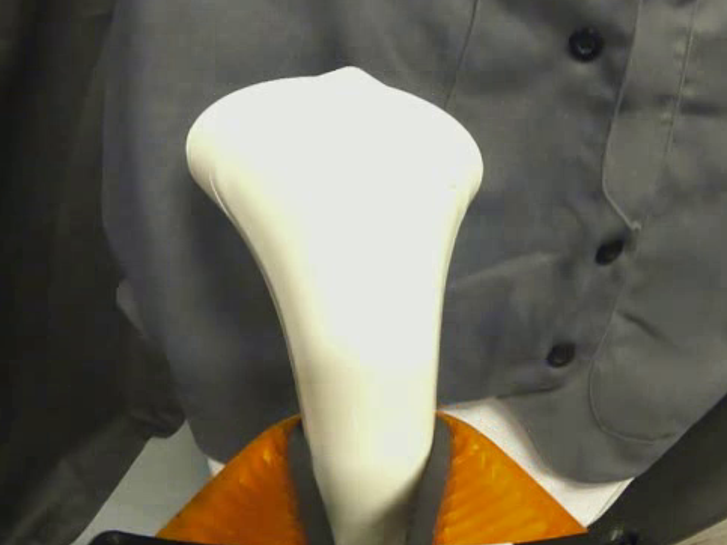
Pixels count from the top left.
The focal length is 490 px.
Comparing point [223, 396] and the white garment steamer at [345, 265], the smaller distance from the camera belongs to the white garment steamer at [345, 265].
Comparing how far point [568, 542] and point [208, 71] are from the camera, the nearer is point [568, 542].
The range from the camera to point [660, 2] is 6.3 in.
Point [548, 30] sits 7.1 in from the camera.
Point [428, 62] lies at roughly 7.5 in from the camera.
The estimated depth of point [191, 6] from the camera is 6.5 in.
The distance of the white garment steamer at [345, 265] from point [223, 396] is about 6.1 in.
